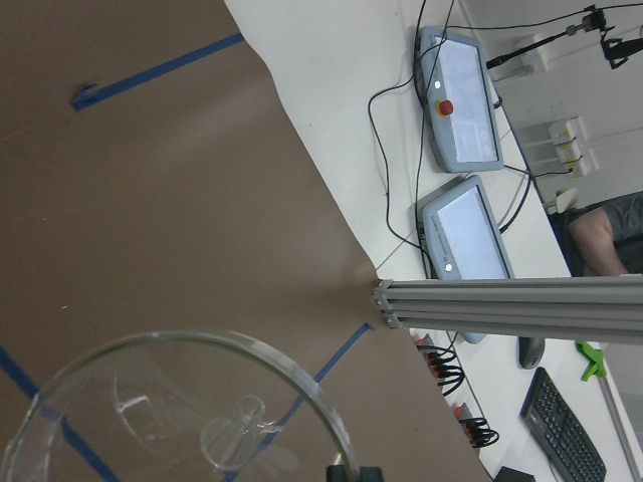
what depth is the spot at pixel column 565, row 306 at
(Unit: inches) 17.8in.
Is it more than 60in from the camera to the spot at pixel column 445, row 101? No.
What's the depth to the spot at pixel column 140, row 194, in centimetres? 46.3cm.
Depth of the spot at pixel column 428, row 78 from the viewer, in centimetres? 89.0cm.
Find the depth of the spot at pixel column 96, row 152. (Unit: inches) 17.3in.
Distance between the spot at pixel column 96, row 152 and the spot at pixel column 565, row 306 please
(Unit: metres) 0.471m.
